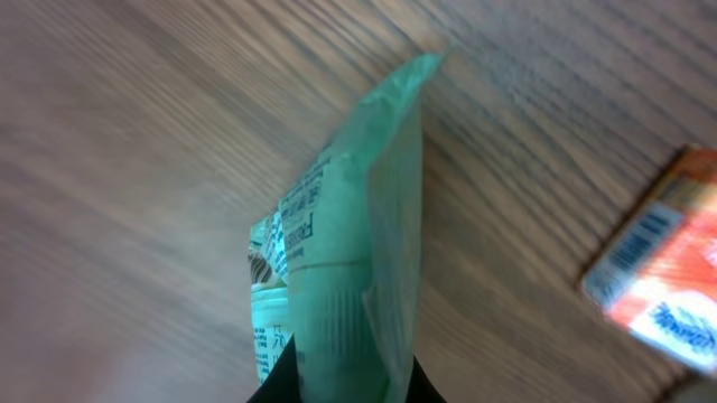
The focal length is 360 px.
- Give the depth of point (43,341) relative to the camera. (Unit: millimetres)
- 230 mm
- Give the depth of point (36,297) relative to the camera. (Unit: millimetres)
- 220 mm
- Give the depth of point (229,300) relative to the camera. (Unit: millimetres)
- 199 mm
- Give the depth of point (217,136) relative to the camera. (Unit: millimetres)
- 174 mm
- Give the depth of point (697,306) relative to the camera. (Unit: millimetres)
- 136 mm
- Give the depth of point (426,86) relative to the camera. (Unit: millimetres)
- 154 mm
